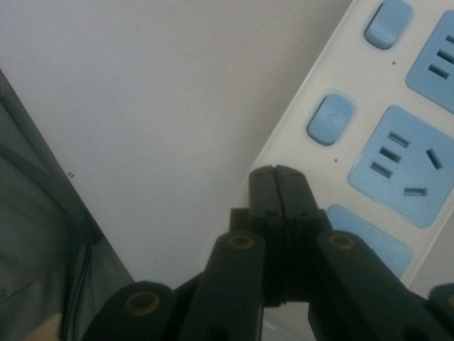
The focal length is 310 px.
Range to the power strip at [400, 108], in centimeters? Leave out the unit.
11.1
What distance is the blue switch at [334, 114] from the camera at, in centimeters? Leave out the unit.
11.0
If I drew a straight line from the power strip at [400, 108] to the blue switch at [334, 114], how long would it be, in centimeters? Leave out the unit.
2.5
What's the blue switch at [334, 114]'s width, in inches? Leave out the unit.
0.4
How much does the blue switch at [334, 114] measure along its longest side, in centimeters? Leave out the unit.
1.8
